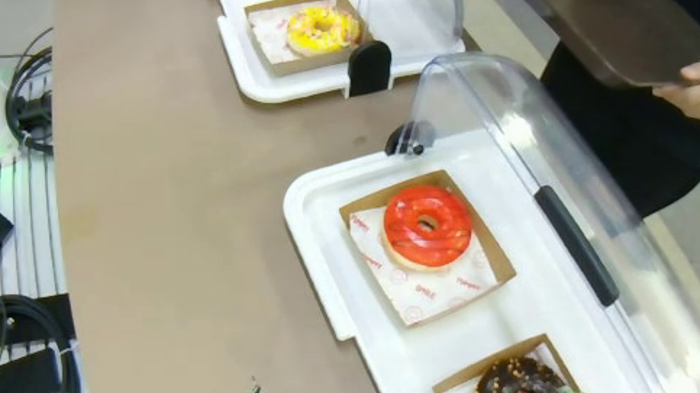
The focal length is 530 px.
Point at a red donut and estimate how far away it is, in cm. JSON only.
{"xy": [428, 222], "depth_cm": 52.3}
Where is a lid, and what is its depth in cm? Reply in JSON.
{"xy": [478, 94], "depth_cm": 41.1}
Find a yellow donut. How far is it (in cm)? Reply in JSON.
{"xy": [318, 29], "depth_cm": 64.0}
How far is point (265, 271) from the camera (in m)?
0.51
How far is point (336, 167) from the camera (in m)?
0.54
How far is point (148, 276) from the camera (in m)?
0.48
